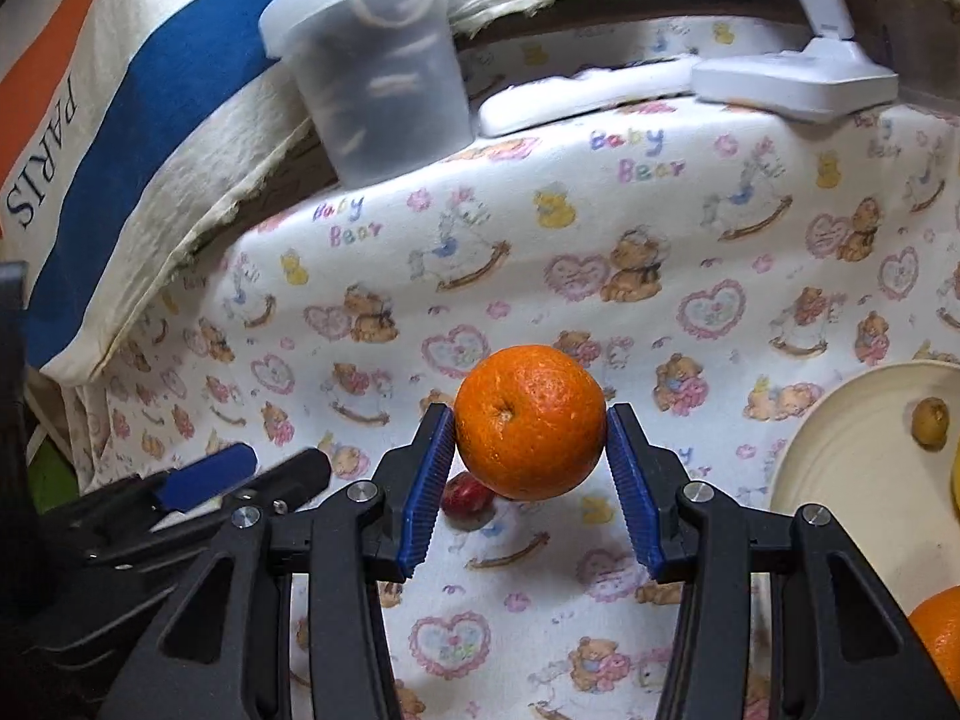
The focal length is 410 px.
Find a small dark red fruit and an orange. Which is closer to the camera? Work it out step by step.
Small dark red fruit: pixel (465, 497), depth ≈ 17.1 cm
Orange: pixel (528, 409), depth ≈ 11.0 cm
Depths: 11.0 < 17.1
Answer: orange
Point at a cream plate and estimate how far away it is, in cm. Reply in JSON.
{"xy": [854, 457], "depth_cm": 14.0}
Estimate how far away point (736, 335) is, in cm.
19.6
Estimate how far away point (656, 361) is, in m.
0.20
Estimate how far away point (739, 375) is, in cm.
20.1
